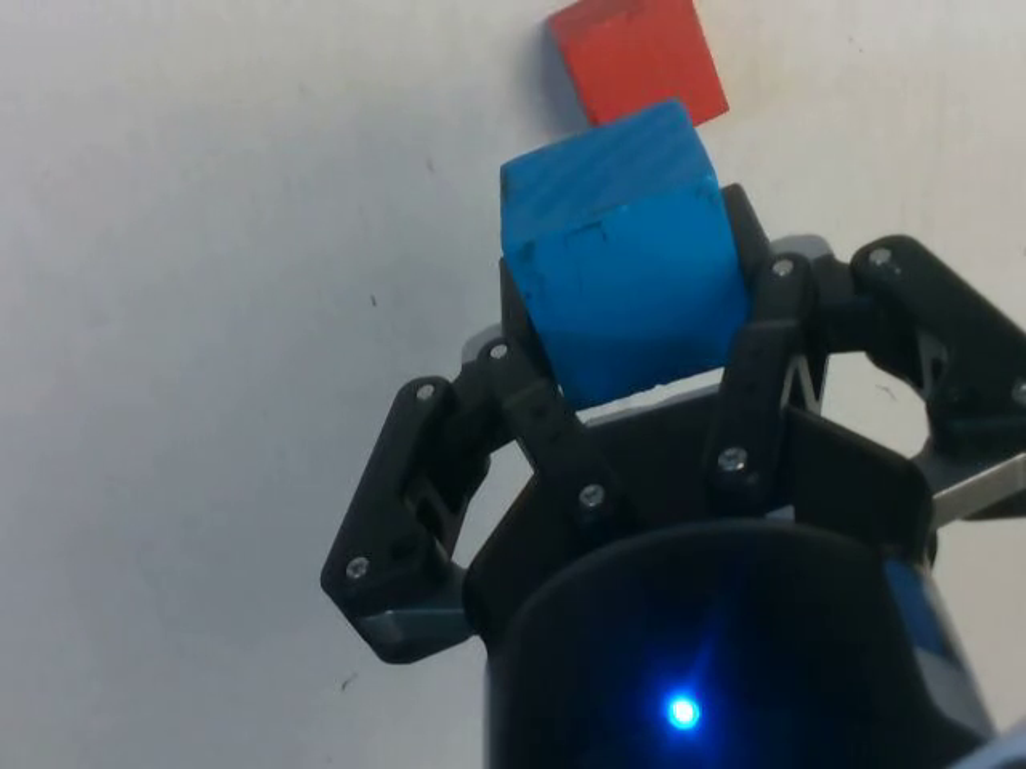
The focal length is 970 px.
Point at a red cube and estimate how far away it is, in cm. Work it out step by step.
Pixel: (634, 58)
Endpoints: (565, 63), (714, 63)
Size in pixels = 714 - 565 = 149 px
Real size ≈ 5.4 cm
Depth = focal length × real size / size in pixels = 970 × 5.4 / 149 = 35.2 cm
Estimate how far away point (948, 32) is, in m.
0.401
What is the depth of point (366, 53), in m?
0.395
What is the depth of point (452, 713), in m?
0.592
